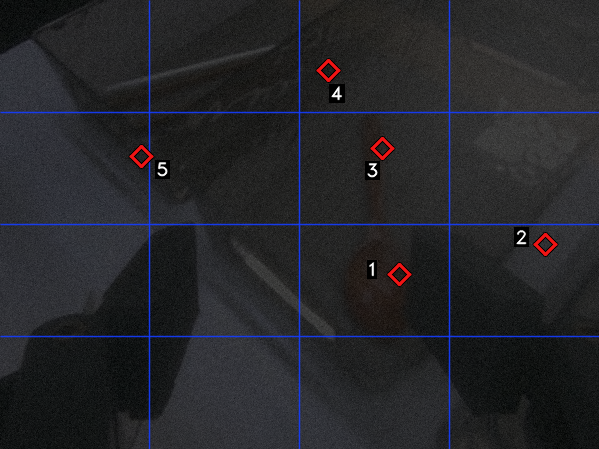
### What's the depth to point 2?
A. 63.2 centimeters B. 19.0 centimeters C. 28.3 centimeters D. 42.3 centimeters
C

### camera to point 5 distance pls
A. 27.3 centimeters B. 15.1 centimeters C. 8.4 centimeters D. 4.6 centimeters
A

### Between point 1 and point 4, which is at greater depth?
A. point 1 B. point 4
B

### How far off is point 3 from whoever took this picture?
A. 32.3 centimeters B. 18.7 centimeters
A

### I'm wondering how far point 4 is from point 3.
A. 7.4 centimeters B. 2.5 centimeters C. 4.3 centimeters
A

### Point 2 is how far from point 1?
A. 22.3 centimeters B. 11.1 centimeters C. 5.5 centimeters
B

